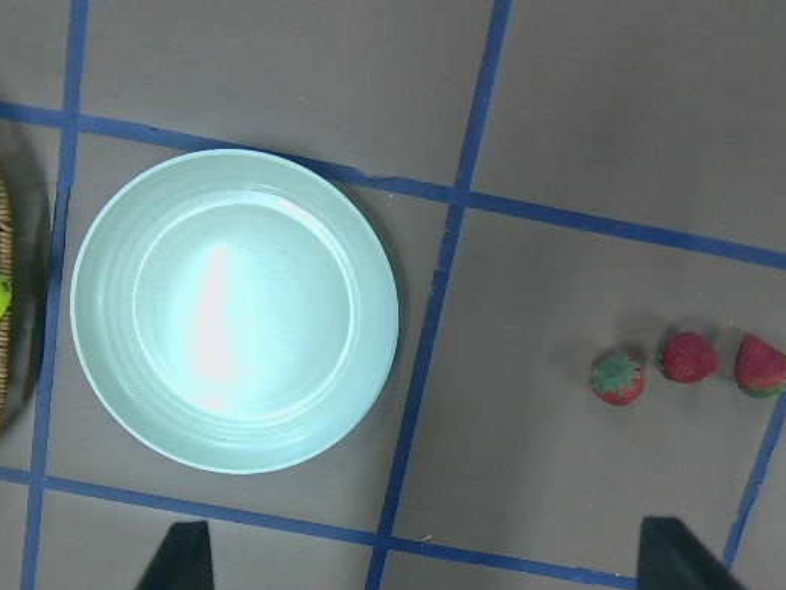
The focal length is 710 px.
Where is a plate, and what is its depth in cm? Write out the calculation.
Pixel: (233, 295)
Endpoints: (70, 310), (397, 310)
Size in the image = 397 - 70 = 327 px
Real size ~ 19.6 cm
Depth = focal length * real size / size in the image = 710 * 19.6 / 327 = 42.6 cm
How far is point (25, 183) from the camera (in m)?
0.433
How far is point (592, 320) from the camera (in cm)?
45.2
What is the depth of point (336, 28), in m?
0.412
